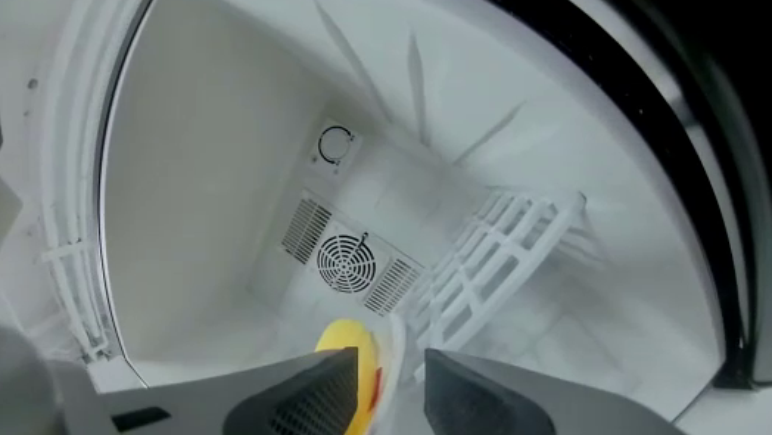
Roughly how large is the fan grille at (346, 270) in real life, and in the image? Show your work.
True span ~ 8.0 cm
Endpoints: (345, 234), (348, 292)
Span in the image = sqrt((348 - 345)**2 + (292 - 234)**2) = 58 px
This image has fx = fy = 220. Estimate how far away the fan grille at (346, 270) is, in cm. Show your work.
Distance from the camera = focal length * true span / span in the image = 220 * 8.0 / 58 = 30.3 cm
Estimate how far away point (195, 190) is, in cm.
16.0
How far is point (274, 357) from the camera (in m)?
0.289
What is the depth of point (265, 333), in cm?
31.2
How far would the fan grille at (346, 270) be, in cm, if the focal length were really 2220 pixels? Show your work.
Distance from the camera = focal length * true span / span in the image = 2220 * 8.0 / 58 = 306.2 cm
